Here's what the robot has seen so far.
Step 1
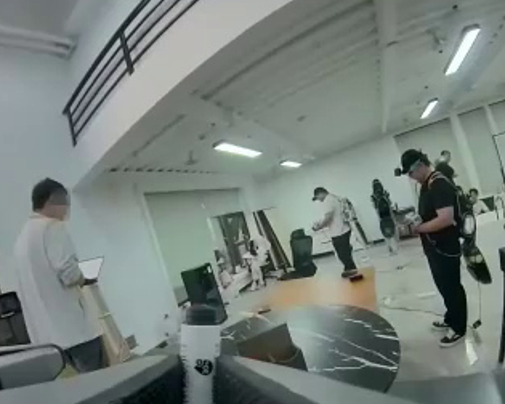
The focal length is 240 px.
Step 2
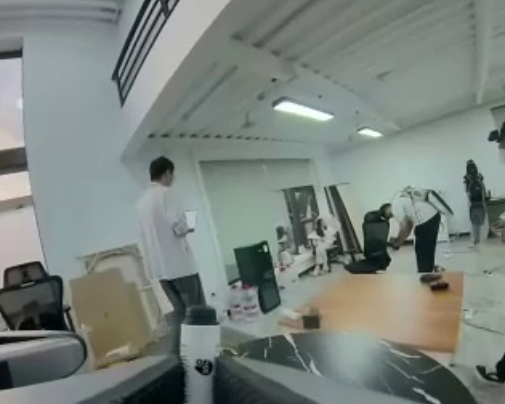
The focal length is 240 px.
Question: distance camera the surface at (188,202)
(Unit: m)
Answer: 3.44 m

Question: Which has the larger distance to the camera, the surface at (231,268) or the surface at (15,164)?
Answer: the surface at (231,268)

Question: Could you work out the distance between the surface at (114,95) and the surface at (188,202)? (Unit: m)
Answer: 1.91 m

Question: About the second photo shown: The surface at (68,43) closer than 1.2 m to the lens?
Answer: no

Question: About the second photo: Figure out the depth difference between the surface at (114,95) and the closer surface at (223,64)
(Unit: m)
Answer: 0.76 m

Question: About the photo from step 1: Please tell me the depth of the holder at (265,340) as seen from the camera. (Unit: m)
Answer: 0.60 m

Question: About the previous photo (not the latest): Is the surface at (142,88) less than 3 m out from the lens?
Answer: yes

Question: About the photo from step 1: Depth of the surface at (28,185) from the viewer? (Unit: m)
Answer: 2.21 m

